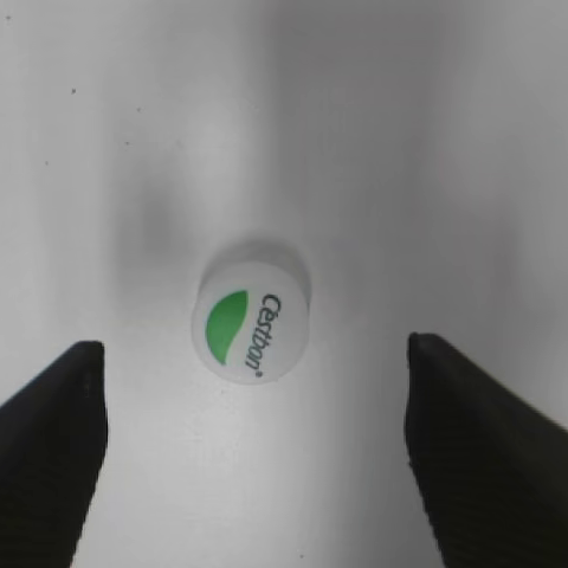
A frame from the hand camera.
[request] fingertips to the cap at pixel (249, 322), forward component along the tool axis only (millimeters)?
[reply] 29 mm.
